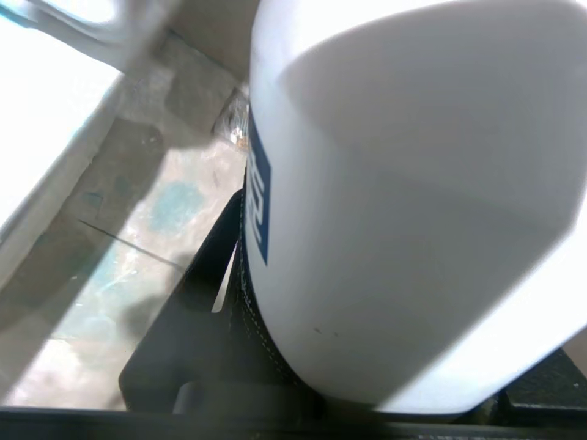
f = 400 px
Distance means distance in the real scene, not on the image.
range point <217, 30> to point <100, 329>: 50.2 cm
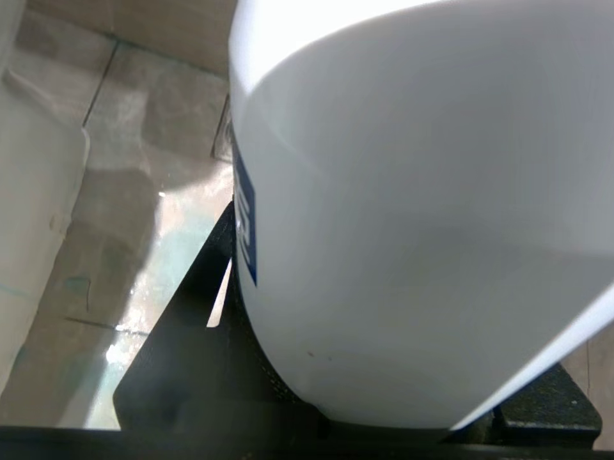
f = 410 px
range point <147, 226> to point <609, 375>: 71.2 cm
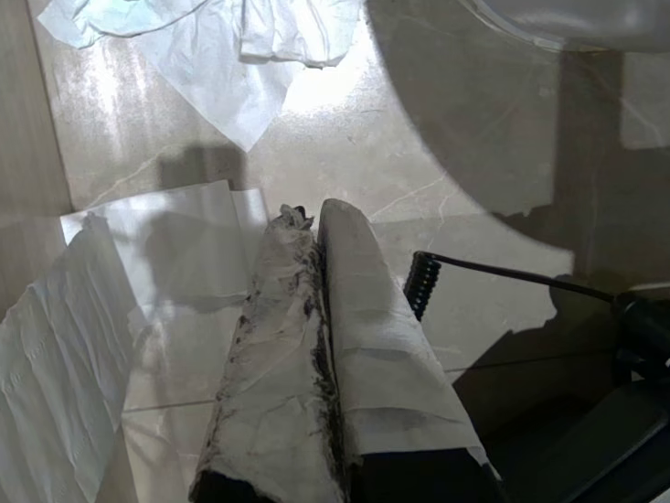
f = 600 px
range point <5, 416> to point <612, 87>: 55.4 cm
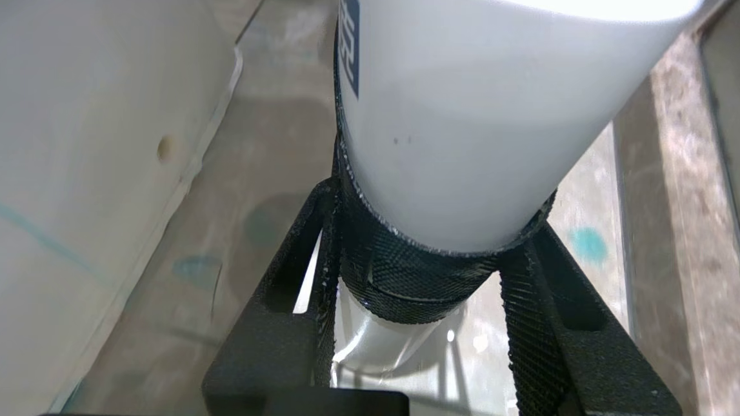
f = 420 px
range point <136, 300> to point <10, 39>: 14.9 cm
